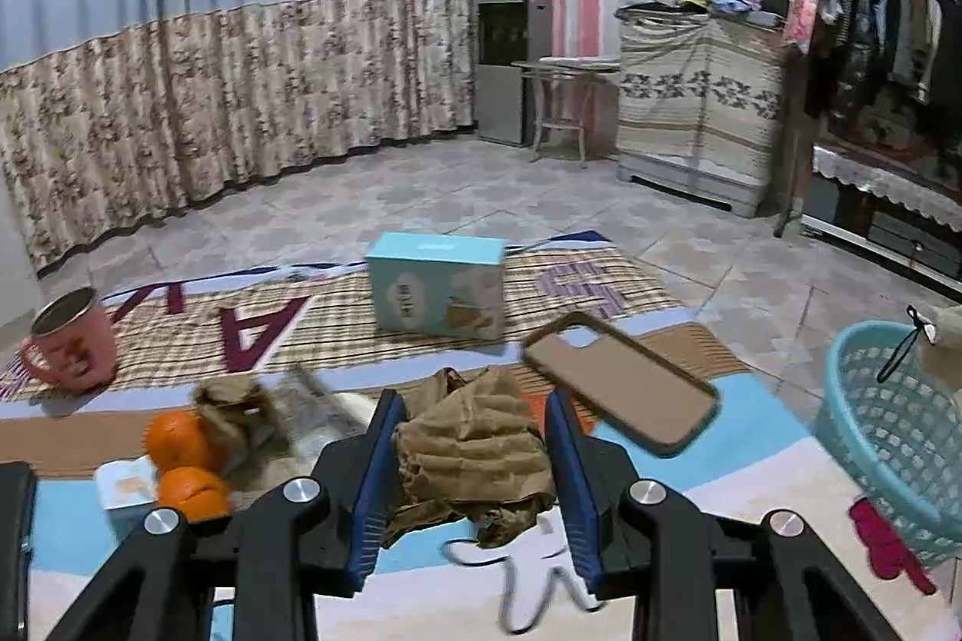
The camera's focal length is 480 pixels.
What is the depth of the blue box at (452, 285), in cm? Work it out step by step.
Actual size ≈ 10.6 cm
Endpoints: (370, 282), (502, 288)
Size in the image = √((502 − 370)² + (288 − 282)²) = 132 px
Distance = focal length × actual size / size in the image = 480 × 10.6 / 132 = 38.5 cm
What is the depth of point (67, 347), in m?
0.275
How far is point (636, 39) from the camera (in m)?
1.889
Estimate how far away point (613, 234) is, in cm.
169.9
